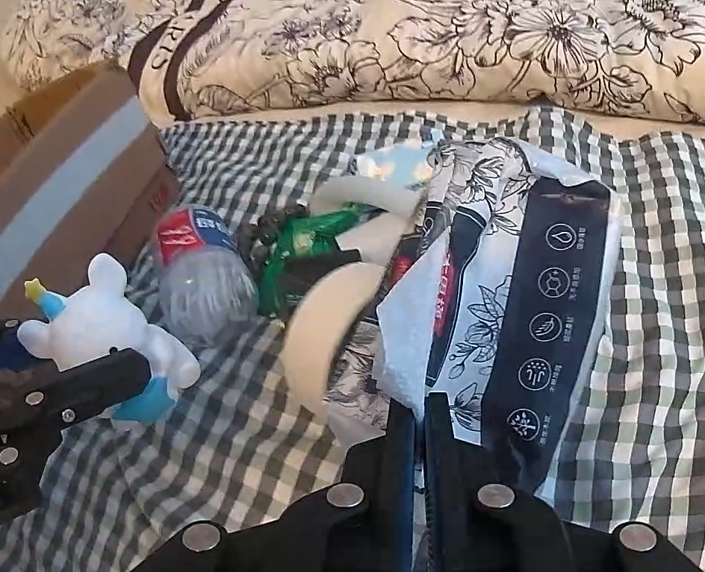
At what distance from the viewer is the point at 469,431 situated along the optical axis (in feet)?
0.438

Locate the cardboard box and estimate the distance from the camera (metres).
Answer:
(42, 173), 0.271 metres

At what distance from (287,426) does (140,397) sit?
100 millimetres

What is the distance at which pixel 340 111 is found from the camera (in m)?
0.447

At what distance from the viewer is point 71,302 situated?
6.07 inches

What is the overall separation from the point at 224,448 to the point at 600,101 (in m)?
0.384

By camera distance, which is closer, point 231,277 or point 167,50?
point 231,277

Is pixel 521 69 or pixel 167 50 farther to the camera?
pixel 167 50

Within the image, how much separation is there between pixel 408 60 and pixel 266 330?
27.0 centimetres

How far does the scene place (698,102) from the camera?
27.5 cm

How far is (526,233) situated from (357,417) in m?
0.083

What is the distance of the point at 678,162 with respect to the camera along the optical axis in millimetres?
265

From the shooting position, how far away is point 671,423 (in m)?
0.180

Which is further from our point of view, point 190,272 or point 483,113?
point 483,113

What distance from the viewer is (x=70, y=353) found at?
0.491ft

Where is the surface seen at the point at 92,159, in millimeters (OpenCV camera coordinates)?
(-208, -97, 313)

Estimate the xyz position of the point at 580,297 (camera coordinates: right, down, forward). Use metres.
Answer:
(0.071, 0.004, 0.133)

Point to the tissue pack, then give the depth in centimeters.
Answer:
(521,306), 13.6 centimeters

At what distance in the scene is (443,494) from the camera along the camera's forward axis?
8.4cm
